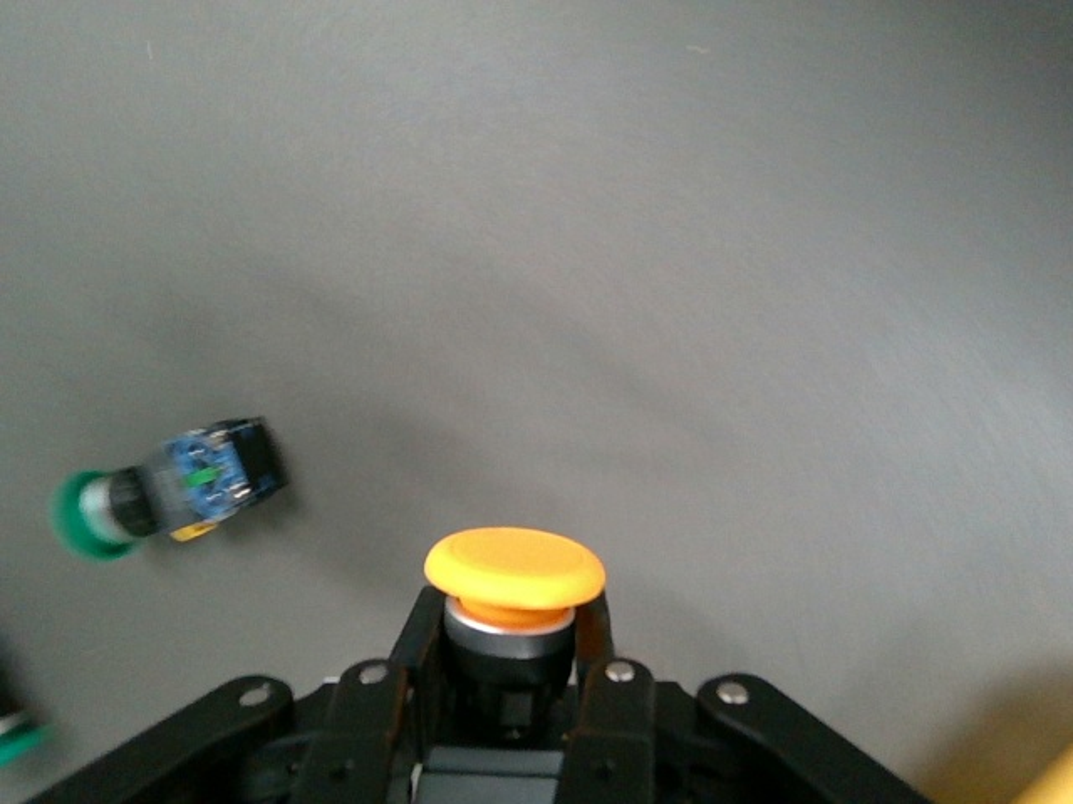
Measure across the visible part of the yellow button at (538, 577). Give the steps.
Real size ~ 3.8 cm
Endpoints: (428, 577), (604, 577)
Apparent size = 604 - 428 = 176 px
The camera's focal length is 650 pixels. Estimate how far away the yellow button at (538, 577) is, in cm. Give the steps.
Distance = focal length * real size / apparent size = 650 * 3.8 / 176 = 14.0 cm
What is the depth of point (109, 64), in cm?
26.6
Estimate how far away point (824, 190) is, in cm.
24.0
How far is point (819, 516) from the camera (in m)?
0.254
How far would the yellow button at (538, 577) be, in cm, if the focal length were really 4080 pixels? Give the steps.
Distance = focal length * real size / apparent size = 4080 * 3.8 / 176 = 88.1 cm
